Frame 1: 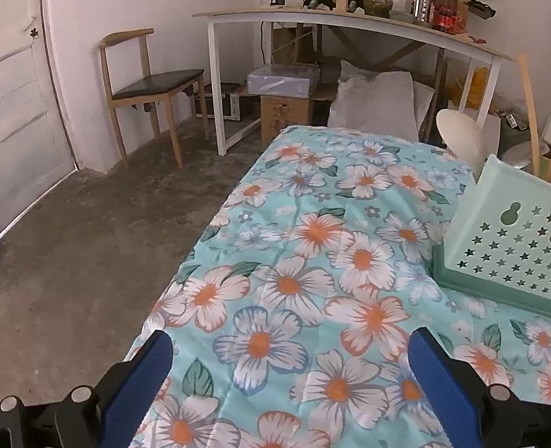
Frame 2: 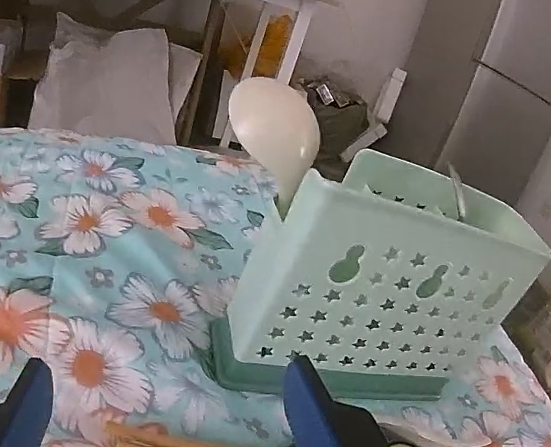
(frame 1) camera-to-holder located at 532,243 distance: 18.9 cm
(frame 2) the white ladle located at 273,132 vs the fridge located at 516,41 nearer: The white ladle
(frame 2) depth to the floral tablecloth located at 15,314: 22.4 cm
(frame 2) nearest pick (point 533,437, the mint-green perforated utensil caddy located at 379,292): The mint-green perforated utensil caddy located at 379,292
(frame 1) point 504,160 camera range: 21.2 cm
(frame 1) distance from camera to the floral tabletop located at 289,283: 23.9 cm
